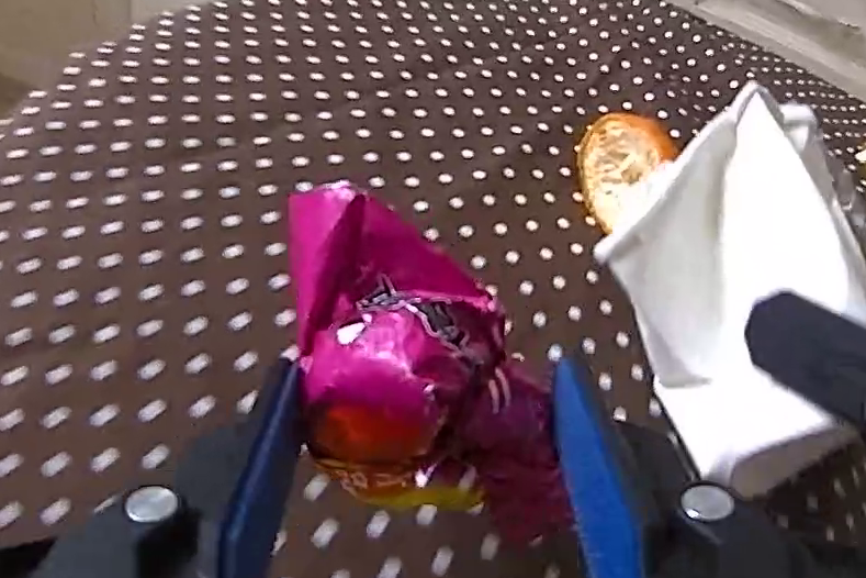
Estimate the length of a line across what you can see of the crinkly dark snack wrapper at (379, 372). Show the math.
Physical size ≈ 3.6 cm
Opposite edges: (304, 388), (504, 348)
Size in pixels = √((504 − 304)² + (388 − 348)²) = 204 px
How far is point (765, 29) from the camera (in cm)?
75.2
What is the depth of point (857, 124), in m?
0.34
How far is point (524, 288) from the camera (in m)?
0.20
